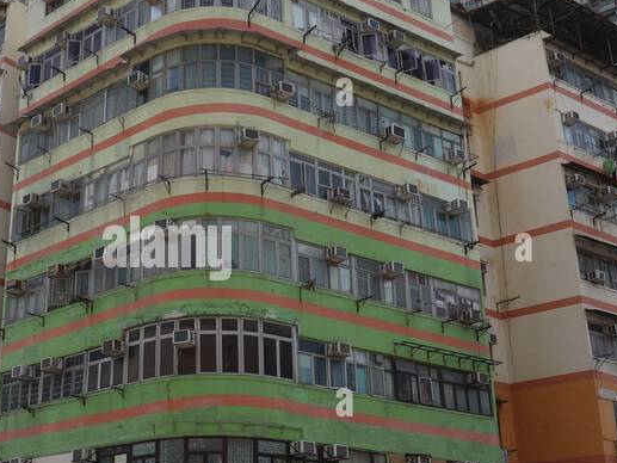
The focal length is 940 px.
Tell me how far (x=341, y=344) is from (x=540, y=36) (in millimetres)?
18828

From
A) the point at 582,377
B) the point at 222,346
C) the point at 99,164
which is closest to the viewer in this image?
the point at 222,346

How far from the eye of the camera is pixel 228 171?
2744 cm

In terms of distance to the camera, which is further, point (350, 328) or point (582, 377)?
point (582, 377)

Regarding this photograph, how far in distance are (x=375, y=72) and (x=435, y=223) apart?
5.61m

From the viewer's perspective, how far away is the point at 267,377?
25.3 metres

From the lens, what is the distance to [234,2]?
29.8m

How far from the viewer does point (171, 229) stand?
26532 millimetres

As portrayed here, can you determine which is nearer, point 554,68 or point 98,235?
point 98,235

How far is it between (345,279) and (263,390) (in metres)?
5.46

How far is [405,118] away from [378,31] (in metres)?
3.25

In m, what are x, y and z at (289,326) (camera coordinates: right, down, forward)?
(-0.56, 2.67, 26.59)

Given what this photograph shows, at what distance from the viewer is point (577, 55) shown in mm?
42710

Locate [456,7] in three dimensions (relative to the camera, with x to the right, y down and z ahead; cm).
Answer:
(619, -958, 4292)

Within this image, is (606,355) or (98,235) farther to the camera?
(606,355)

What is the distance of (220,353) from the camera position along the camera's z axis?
25.0 metres

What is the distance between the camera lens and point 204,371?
24811 millimetres

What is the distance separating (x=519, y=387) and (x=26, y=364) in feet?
61.7

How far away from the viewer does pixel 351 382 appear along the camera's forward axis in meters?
27.9

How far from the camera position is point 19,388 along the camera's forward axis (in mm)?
28888

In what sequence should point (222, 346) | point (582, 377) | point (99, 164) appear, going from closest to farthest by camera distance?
point (222, 346) → point (99, 164) → point (582, 377)

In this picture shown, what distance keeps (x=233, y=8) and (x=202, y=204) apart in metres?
6.78

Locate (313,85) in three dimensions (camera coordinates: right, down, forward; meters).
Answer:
(0.07, -4.70, 31.25)
